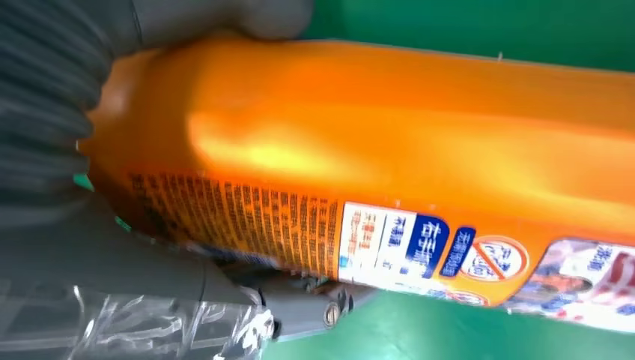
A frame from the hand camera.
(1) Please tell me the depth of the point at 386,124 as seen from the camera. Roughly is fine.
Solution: About 3 inches from the camera.
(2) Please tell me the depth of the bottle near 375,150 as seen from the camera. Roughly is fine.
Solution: About 3 inches from the camera.
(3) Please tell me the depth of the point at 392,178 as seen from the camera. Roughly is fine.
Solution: About 3 inches from the camera.
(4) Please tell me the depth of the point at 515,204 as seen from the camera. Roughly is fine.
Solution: About 3 inches from the camera.
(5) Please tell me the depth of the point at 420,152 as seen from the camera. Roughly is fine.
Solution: About 3 inches from the camera.
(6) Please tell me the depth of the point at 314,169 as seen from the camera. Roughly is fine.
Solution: About 3 inches from the camera.
